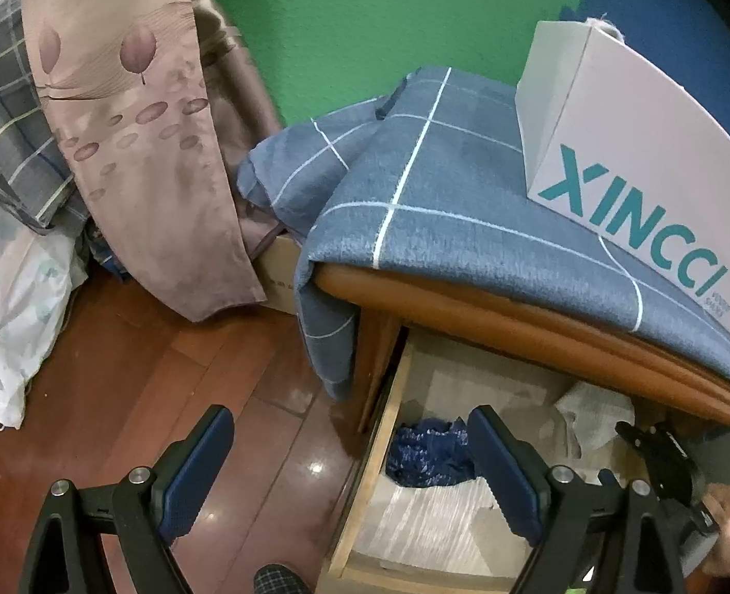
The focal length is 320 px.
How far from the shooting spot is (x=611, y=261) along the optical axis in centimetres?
13.3

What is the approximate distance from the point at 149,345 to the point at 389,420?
62.0 cm

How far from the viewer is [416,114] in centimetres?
22.0

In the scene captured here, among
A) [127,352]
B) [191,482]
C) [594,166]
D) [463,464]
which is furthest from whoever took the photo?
[127,352]

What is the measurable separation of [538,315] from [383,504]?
0.234m

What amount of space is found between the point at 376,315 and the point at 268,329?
1.586 ft

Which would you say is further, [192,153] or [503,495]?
[192,153]

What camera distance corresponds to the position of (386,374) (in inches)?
12.28

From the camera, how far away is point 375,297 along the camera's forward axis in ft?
0.465

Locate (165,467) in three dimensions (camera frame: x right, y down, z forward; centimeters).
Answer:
(-5.3, 4.4, 6.3)

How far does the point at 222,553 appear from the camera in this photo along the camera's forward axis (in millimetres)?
376

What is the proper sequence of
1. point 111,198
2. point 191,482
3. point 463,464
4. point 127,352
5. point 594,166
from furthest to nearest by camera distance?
point 127,352 > point 111,198 > point 463,464 > point 594,166 > point 191,482

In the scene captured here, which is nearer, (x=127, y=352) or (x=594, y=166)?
(x=594, y=166)

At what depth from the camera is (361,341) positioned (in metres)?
0.247

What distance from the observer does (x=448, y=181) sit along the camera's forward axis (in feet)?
0.527

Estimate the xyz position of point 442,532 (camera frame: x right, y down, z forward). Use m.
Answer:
(0.079, 0.225, 0.240)

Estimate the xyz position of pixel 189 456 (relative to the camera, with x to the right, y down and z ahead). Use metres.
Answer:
(-0.048, 0.043, 0.070)

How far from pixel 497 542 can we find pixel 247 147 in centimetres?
68.5

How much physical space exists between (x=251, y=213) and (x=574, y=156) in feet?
1.457

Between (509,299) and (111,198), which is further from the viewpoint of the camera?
(111,198)

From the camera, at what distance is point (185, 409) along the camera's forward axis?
524mm

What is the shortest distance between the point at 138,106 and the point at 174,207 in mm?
185

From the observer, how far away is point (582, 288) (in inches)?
4.40
